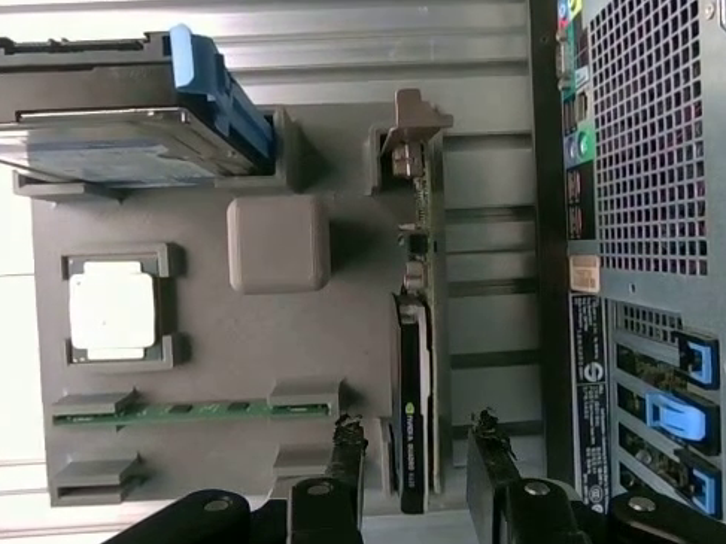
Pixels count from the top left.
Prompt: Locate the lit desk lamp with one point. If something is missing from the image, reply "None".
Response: None

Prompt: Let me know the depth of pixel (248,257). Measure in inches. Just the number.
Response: 6.9

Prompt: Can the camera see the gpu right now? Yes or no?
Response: yes

